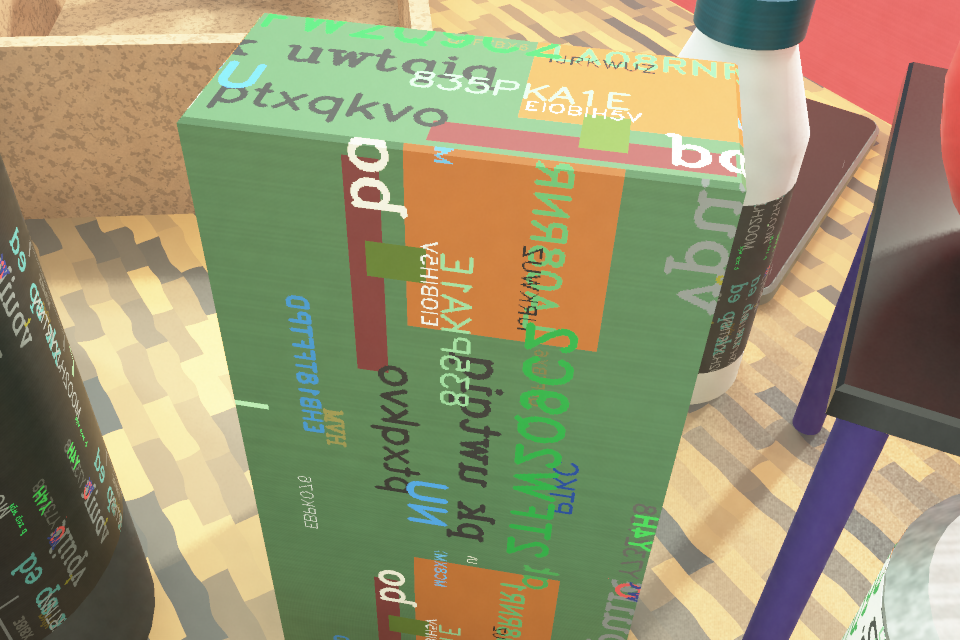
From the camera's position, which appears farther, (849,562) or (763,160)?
(849,562)

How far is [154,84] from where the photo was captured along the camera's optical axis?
35.2 centimetres

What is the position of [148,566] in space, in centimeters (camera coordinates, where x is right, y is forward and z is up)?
(-9.3, 26.5, -6.9)

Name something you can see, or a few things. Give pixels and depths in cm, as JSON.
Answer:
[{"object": "box", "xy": [461, 315], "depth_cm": 16.1}]

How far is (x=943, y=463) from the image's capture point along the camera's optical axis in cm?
30.6

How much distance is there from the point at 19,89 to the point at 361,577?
0.781 ft

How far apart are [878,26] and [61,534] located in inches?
32.72

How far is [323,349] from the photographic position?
17.3cm

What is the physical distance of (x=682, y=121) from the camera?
14.8cm

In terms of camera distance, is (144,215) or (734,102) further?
(144,215)

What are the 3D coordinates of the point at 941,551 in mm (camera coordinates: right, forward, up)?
(59, 121, -30)

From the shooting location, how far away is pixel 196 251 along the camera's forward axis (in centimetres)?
37.4

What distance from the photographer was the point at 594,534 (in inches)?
7.72

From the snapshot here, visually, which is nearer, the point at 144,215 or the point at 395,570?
the point at 395,570

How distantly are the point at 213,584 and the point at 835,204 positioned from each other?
0.299m

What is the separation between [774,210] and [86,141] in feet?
0.841

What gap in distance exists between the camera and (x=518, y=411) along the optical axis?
0.175 metres

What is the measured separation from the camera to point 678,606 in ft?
0.868
